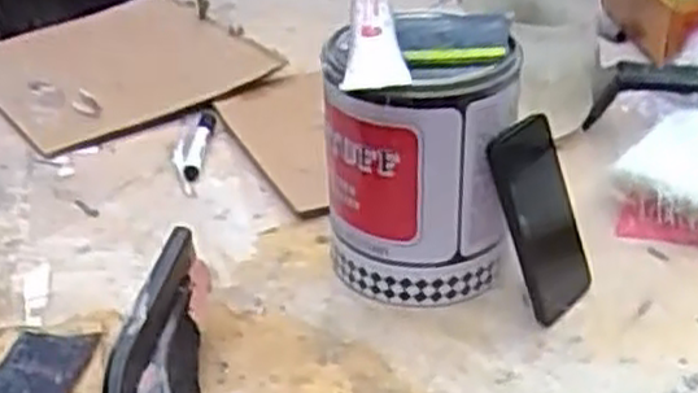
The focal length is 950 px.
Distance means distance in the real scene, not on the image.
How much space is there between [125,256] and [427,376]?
33.3cm

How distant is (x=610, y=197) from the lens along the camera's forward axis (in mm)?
934

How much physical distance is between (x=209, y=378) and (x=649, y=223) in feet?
1.413

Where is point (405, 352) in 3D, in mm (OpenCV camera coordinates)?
(46, 126, 764)

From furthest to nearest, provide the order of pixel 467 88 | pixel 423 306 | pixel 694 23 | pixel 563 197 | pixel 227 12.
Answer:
pixel 227 12 → pixel 694 23 → pixel 563 197 → pixel 423 306 → pixel 467 88

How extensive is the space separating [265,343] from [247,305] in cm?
4.9

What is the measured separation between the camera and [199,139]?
107.9 cm

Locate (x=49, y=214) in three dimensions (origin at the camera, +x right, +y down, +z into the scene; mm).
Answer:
(-305, 19, 971)

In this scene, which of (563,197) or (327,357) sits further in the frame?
(563,197)

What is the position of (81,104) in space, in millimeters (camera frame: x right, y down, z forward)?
(-323, -111, 1148)

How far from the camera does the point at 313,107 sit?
3.675 feet

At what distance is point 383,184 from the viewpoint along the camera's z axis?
0.779 metres

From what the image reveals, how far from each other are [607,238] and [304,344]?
1.039 ft

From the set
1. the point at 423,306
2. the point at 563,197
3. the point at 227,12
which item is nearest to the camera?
the point at 423,306

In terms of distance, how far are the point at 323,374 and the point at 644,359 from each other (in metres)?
0.257

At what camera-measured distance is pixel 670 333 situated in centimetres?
77.7

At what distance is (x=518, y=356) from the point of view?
0.757m

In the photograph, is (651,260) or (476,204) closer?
(476,204)

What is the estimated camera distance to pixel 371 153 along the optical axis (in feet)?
2.503

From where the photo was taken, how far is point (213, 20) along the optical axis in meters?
1.330

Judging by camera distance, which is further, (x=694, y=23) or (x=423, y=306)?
(x=694, y=23)

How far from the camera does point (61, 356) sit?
77.2 cm

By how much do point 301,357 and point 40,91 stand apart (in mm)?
578
